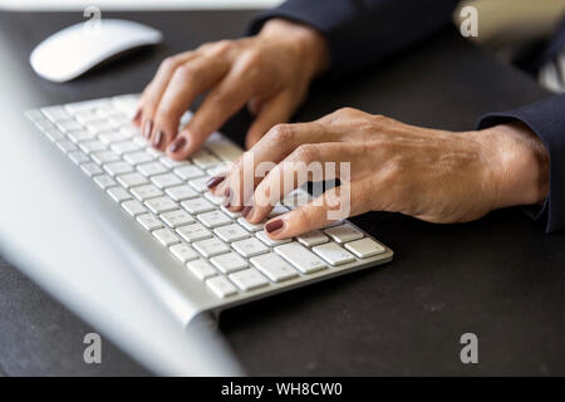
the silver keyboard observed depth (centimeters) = 59.6
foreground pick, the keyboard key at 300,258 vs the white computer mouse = keyboard key
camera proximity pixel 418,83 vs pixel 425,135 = pixel 425,135
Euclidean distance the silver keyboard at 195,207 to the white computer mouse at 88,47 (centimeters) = 26.6
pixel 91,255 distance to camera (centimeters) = 56.2
